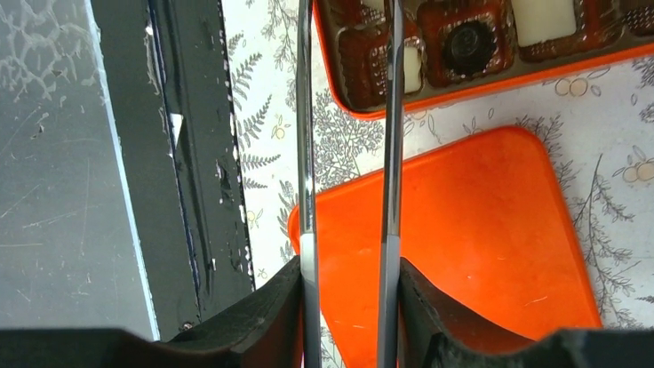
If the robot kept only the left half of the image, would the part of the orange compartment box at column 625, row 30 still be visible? no
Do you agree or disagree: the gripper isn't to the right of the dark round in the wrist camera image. agree
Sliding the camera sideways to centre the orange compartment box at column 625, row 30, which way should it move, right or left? right
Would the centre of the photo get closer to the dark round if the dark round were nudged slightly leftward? yes
